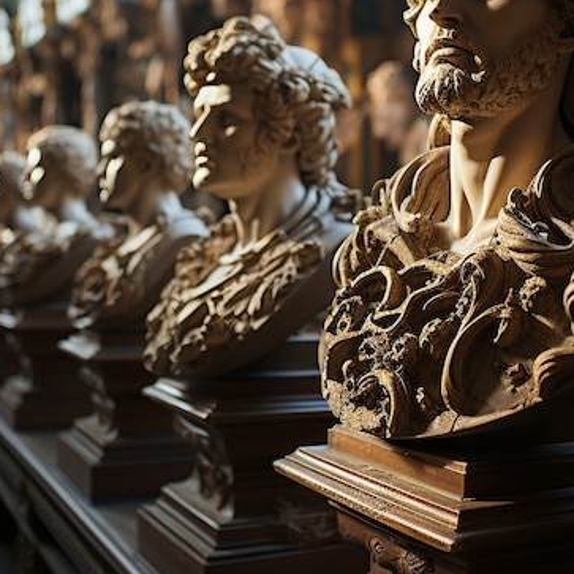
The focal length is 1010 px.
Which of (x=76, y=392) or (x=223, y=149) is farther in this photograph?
(x=76, y=392)

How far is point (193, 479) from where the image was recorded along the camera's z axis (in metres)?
2.61

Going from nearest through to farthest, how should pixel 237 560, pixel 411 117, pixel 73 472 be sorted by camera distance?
1. pixel 237 560
2. pixel 73 472
3. pixel 411 117

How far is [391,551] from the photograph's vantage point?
1636 millimetres

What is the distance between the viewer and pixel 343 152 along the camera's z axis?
7468 mm

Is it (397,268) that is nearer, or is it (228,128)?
(397,268)

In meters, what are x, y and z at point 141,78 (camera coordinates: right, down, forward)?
(-1.52, -2.18, 10.51)

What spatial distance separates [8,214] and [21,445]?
2200 millimetres

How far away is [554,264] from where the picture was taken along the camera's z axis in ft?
4.62

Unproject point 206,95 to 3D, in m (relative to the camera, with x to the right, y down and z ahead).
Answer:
(-0.20, -0.48, 2.53)

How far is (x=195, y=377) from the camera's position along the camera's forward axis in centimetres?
246

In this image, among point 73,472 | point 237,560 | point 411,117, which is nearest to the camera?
point 237,560

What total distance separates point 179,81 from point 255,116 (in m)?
7.42

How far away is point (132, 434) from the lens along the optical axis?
3194 millimetres

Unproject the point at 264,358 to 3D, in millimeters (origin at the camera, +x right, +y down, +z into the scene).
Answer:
(-53, 171, 2471)

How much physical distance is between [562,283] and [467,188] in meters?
0.36

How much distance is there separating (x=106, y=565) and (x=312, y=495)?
612 mm

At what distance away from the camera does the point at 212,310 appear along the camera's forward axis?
95.2 inches

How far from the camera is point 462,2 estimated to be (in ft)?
5.10

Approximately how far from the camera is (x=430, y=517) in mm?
1436

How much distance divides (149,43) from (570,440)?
9145mm

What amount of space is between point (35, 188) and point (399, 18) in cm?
360
